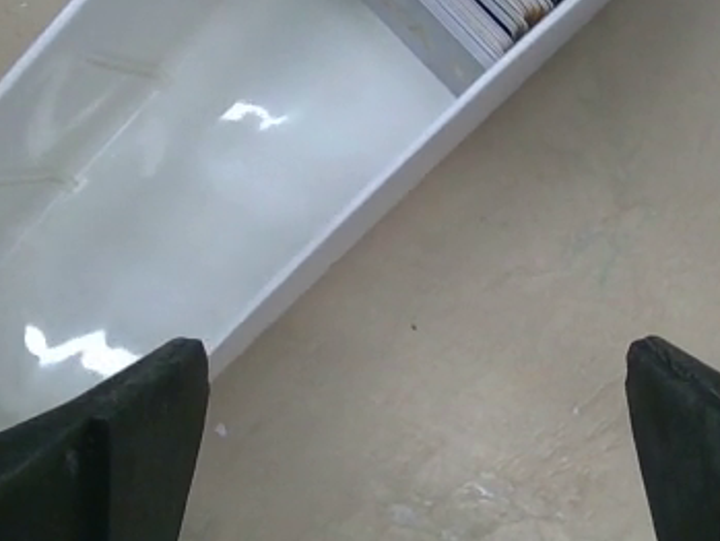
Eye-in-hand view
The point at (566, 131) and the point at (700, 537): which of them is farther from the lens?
That would be the point at (566, 131).

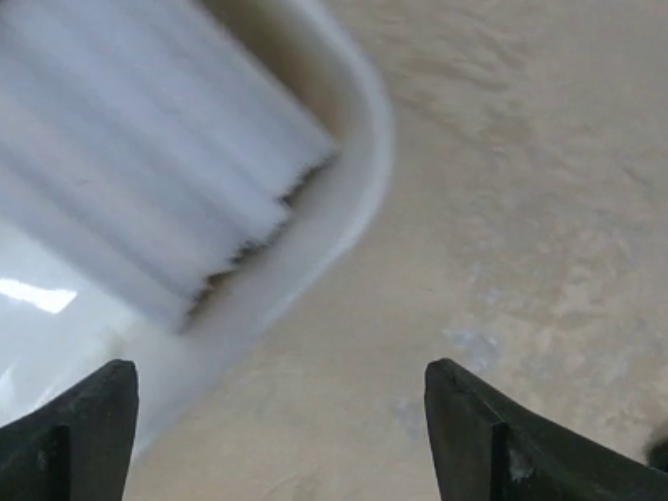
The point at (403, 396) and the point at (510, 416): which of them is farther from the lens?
That would be the point at (403, 396).

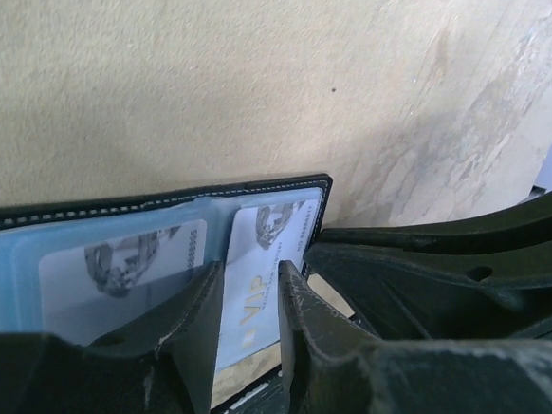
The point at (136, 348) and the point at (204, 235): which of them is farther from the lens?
That would be the point at (204, 235).

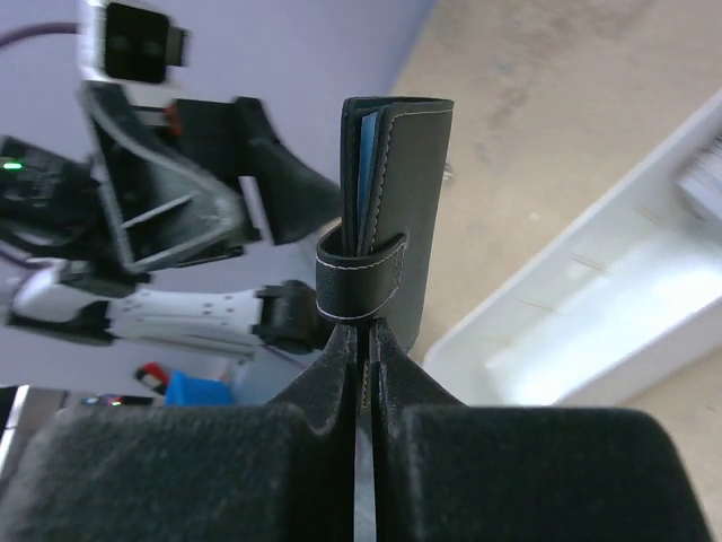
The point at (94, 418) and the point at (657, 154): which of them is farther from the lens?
That would be the point at (657, 154).

